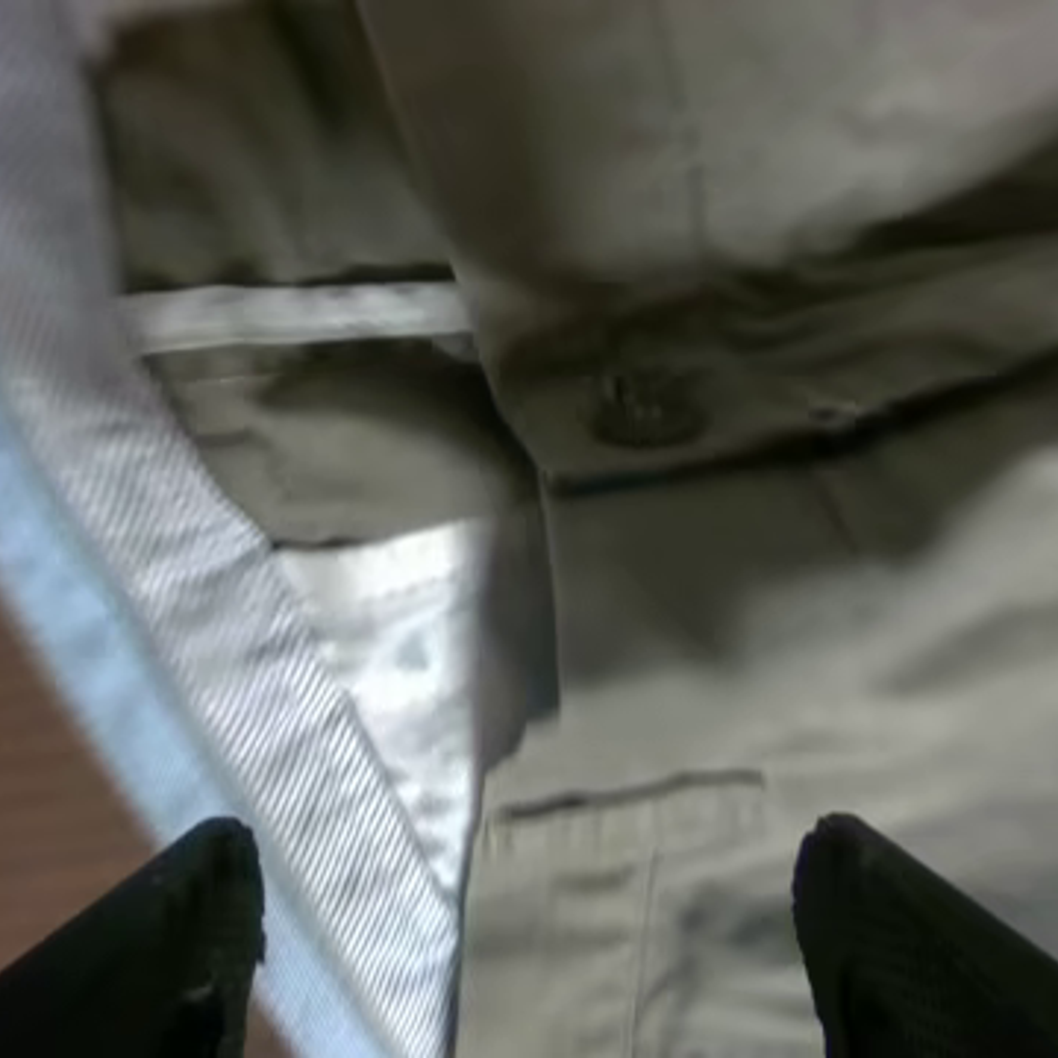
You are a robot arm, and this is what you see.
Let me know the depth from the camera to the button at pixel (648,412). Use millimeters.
152 mm
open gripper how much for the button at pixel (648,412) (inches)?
0.5 in
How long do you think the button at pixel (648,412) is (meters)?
0.018 m
